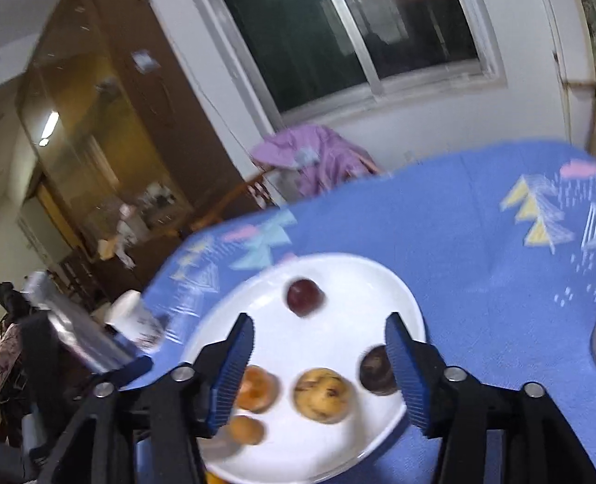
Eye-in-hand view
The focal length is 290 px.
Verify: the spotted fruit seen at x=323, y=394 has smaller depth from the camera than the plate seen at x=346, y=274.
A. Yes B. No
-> A. Yes
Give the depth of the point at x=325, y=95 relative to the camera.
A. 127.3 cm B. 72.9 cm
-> A. 127.3 cm
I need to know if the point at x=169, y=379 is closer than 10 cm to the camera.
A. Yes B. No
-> A. Yes
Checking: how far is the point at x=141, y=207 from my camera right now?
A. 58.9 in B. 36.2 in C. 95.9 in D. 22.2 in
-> A. 58.9 in
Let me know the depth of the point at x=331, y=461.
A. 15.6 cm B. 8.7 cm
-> A. 15.6 cm
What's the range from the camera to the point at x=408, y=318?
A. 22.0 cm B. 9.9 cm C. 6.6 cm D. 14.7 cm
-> A. 22.0 cm
